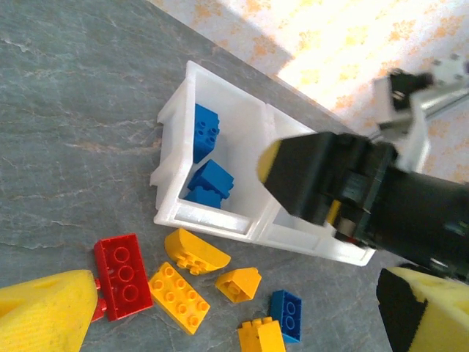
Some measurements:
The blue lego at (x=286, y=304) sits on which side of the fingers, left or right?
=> Right
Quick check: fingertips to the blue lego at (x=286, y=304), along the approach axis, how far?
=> About 6.5 in
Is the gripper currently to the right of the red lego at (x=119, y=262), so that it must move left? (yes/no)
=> Yes
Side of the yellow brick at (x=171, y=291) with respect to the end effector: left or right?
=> Left
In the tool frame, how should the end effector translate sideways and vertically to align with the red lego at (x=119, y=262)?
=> 3.7 in left, then 3.7 in down
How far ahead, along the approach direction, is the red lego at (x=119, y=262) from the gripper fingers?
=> About 4.4 in
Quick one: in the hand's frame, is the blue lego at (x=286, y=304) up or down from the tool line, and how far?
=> 8.1 in down
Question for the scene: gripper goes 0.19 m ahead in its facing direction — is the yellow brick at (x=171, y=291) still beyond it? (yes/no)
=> No
